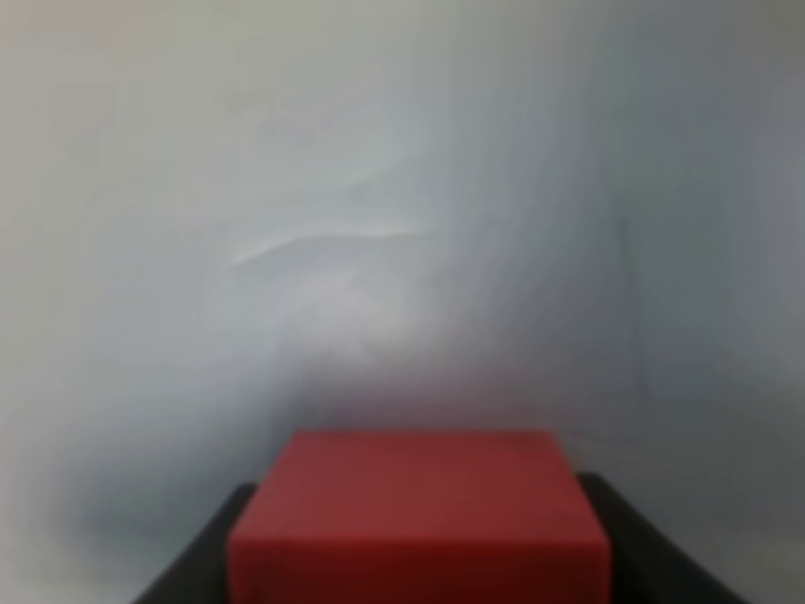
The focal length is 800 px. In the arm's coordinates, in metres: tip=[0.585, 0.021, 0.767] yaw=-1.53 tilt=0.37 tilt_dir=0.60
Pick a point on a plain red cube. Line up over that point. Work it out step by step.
Plain red cube: pixel (423, 525)
Spot straight below the gripper: (400, 519)
Offset right in the image ≈ 0.005 m
Offset up in the image ≈ 0.005 m
Image right, in the arm's axes = (cos(yaw), sin(yaw)) = (cos(-1.53), sin(-1.53)) = (0.041, -0.999)
Image up, in the arm's axes = (-sin(yaw), cos(yaw)) = (0.999, 0.041)
Move = offset right * image right + offset up * image up = 0.005 * (0.041, -0.999) + 0.005 * (0.999, 0.041) = (0.005, -0.005) m
Goal = tip + move = (0.585, 0.021) + (0.005, -0.005) = (0.590, 0.016) m
Distance to move = sqrt(0.005^2 + (-0.005)^2) = 0.007 m
Lined up already (within 0.02 m)? 0.007 < 0.02, so yes
